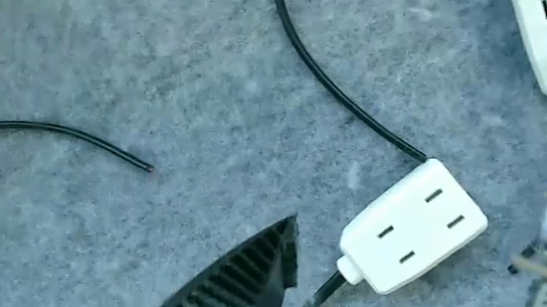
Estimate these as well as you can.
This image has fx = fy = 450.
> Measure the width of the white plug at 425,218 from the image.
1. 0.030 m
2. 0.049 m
1. 0.030 m
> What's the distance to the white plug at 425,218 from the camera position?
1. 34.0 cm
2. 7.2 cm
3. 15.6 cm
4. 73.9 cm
3. 15.6 cm
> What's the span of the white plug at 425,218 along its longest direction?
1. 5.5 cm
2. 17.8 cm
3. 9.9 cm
1. 5.5 cm
